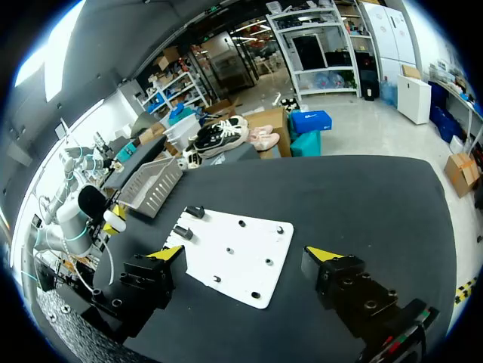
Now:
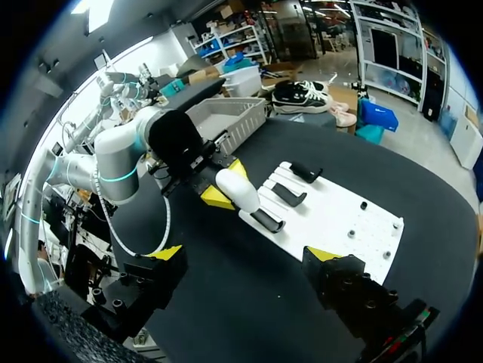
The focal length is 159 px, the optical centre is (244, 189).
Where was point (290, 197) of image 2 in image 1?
[182, 233]
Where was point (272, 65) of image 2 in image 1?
[212, 106]
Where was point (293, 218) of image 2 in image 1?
[190, 249]
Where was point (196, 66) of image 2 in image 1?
[146, 124]
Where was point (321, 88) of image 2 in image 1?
[236, 122]
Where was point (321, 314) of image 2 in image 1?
[220, 320]
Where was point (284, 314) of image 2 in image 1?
[194, 321]
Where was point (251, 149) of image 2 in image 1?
[171, 201]
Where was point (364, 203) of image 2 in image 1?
[241, 221]
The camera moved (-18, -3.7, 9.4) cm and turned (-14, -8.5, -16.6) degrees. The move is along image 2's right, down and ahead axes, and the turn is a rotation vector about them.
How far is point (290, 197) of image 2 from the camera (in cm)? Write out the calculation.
In image 1: (182, 233)
Lens distortion: too large to triangulate
Depth ≈ 27.1 cm
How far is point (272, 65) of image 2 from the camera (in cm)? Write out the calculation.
In image 1: (212, 106)
Lens distortion: too large to triangulate
Depth ≈ 213.9 cm
